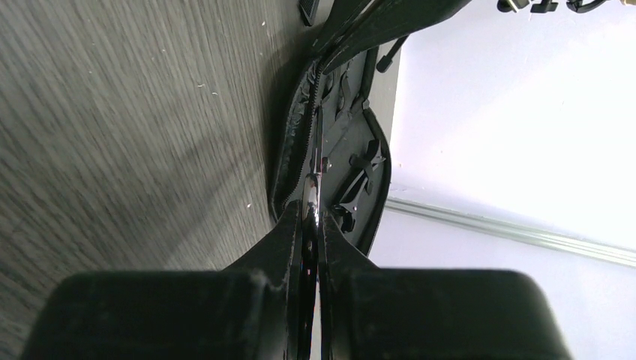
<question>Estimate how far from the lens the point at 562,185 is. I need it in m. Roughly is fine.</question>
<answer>The point at 562,185 appears at a camera distance of 0.73 meters.</answer>
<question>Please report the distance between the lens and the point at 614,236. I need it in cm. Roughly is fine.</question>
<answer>The distance between the lens and the point at 614,236 is 76 centimeters.</answer>
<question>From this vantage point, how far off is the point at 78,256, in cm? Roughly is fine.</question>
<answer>Seen from the camera, the point at 78,256 lies at a depth of 9 centimeters.</answer>
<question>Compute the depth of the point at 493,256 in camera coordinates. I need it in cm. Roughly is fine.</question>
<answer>The point at 493,256 has a depth from the camera of 79 centimeters.</answer>
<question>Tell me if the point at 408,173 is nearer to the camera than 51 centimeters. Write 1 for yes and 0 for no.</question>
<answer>0</answer>
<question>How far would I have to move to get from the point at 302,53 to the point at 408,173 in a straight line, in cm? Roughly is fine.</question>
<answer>As the crow flies, the point at 302,53 to the point at 408,173 is 71 centimeters.</answer>
